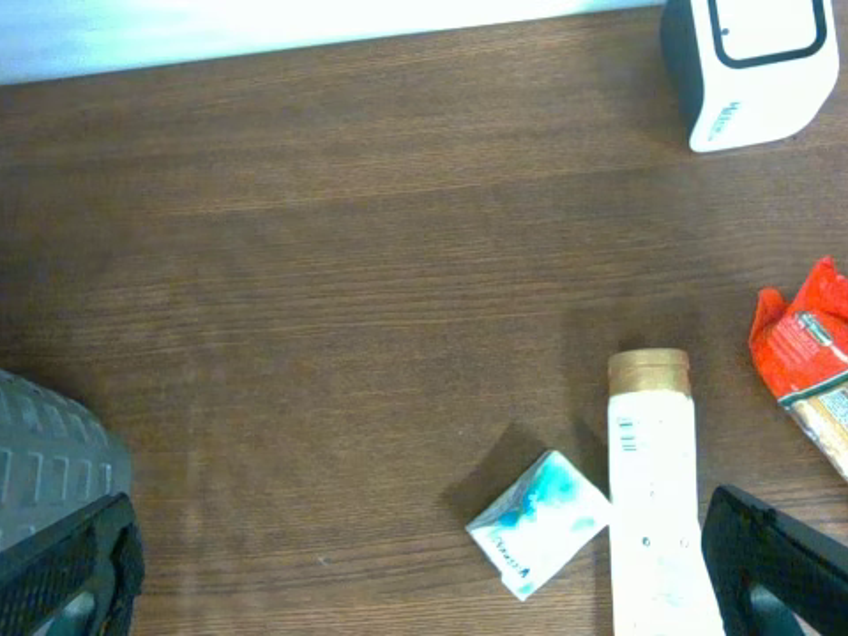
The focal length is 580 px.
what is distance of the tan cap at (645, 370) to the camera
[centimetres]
Its depth is about 35.3cm.

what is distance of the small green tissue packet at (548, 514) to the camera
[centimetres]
Its depth is about 33.4cm.

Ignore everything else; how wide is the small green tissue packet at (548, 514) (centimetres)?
Something like 5.2cm.

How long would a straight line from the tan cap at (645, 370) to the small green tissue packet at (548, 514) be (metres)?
Roughly 0.106m.

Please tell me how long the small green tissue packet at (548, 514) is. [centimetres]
It comes to about 7.3cm.

